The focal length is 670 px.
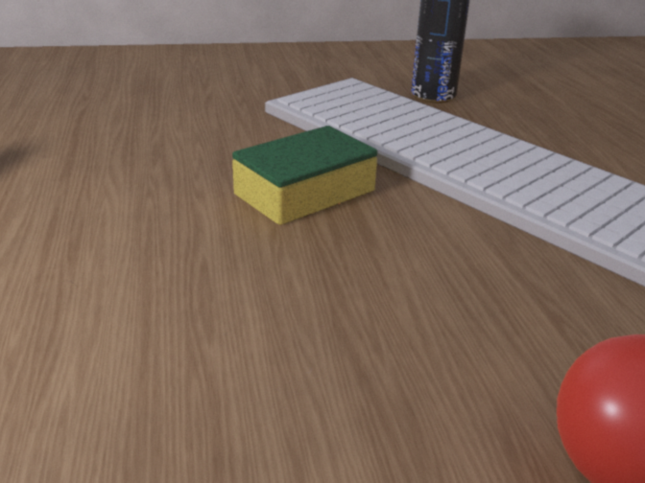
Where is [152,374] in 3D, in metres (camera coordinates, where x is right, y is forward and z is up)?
(-0.095, 0.378, -0.074)

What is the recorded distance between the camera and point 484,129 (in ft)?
2.16

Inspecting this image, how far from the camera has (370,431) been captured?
13.61 inches

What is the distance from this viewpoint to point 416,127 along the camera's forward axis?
2.151 feet

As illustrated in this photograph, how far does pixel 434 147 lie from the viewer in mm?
615

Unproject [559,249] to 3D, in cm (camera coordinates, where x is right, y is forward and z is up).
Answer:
(17.9, 50.2, -0.6)

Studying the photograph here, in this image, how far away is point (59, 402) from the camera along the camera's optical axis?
0.36 metres

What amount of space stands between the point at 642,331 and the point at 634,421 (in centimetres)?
16.4

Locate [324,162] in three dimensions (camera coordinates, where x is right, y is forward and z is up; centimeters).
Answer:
(0.2, 52.8, 6.2)

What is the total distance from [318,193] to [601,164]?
293 millimetres

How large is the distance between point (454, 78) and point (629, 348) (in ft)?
1.66

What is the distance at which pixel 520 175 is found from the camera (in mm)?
569

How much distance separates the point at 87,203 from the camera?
1.772ft

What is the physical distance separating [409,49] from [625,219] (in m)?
0.52

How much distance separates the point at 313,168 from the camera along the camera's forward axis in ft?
1.70

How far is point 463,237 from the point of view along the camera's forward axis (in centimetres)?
51.3

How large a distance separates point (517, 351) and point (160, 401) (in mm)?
209

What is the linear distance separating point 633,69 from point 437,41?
1.143 feet

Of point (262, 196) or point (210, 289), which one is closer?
point (210, 289)
